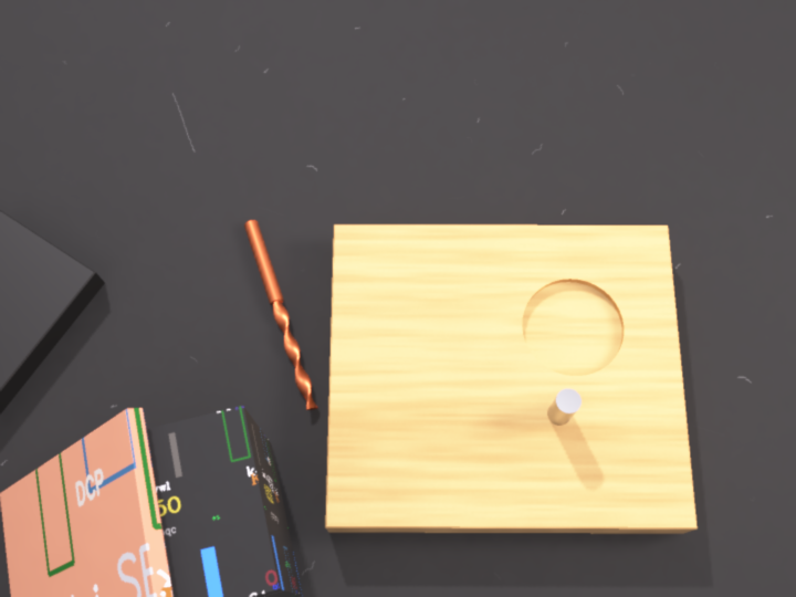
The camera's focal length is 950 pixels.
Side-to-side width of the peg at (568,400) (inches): 0.3
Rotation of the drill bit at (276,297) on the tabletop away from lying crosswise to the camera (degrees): 70
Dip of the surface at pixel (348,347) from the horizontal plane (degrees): 0
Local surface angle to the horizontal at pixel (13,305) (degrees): 0
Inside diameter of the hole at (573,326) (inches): 1.4
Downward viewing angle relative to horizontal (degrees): 71
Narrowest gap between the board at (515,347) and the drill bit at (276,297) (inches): 0.2
